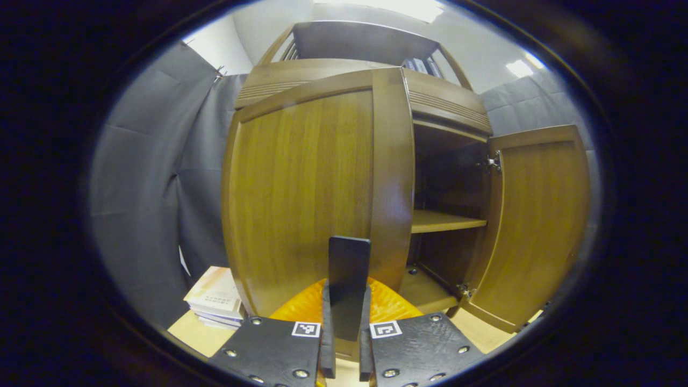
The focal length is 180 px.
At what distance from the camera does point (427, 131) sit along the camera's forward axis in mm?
337

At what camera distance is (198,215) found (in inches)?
27.79

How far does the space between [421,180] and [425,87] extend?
0.461 meters

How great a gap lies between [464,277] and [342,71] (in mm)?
695

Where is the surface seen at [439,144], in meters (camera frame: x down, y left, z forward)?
(-0.175, -0.290, 0.433)

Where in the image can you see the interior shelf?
[443, 220]

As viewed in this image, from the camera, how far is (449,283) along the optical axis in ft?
1.417

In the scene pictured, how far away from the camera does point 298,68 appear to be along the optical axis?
0.270 meters

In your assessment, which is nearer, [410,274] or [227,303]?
[227,303]

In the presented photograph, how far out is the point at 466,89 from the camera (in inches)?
11.77

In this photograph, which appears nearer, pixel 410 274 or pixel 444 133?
pixel 444 133

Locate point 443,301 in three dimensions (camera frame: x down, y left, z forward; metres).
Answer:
(0.366, -0.310, 0.366)

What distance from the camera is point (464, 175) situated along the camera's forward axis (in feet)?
1.426

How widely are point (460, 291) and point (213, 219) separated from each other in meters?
1.160

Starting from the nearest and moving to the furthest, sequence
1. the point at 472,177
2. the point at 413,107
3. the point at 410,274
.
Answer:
1. the point at 413,107
2. the point at 472,177
3. the point at 410,274

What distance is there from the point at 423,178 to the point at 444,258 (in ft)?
1.239

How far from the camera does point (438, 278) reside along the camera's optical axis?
50.0cm

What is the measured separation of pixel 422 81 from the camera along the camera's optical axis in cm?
28.8
